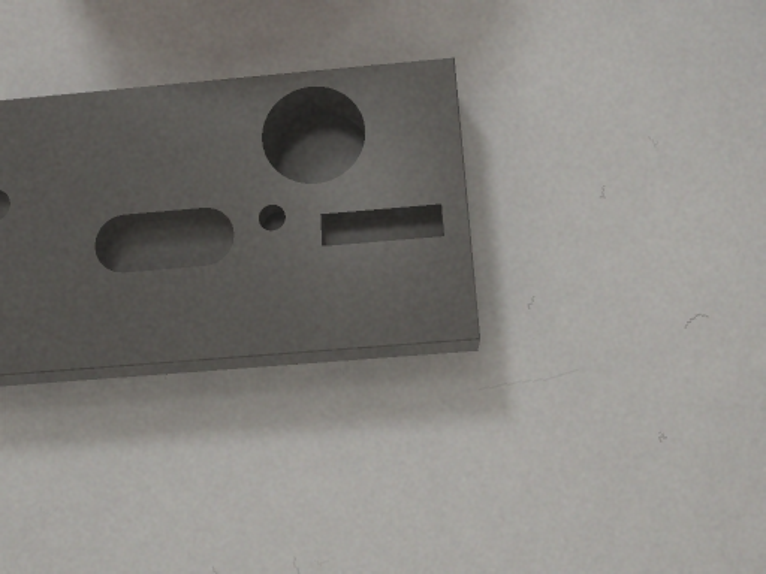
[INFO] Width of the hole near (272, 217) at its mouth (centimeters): 0.9
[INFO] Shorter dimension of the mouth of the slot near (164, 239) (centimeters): 2.0
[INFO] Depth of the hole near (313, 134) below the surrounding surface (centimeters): 2.1
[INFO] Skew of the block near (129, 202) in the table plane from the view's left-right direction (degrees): 4
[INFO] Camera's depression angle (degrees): 76
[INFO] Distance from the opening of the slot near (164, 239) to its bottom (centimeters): 0.9
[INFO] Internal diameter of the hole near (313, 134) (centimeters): 3.5
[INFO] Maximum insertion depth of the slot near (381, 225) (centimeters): 1.0
